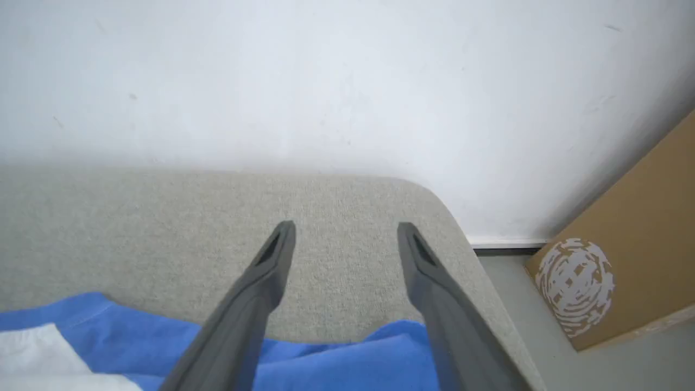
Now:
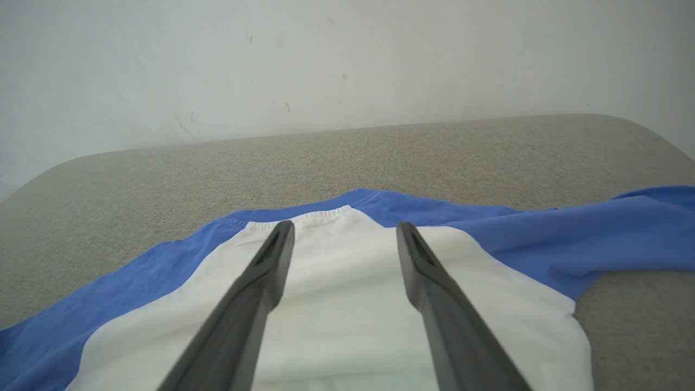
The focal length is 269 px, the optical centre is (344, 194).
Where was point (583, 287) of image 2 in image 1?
out of view
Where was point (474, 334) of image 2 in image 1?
on the gripper
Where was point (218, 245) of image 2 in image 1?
out of view
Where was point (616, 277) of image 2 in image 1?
out of view
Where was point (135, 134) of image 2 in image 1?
out of view
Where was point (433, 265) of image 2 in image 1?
on the gripper
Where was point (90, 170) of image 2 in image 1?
out of view
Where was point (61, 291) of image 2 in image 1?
out of view
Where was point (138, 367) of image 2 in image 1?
out of view
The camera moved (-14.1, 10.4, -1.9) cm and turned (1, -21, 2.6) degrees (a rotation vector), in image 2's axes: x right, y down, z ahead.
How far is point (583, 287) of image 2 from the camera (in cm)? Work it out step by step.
Same point in image 1: out of view, so can't triangulate
Depth ≈ 18.0 cm
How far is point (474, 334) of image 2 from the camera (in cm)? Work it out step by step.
Same point in image 1: it moves with the camera, so can't triangulate
Depth ≈ 6.2 cm
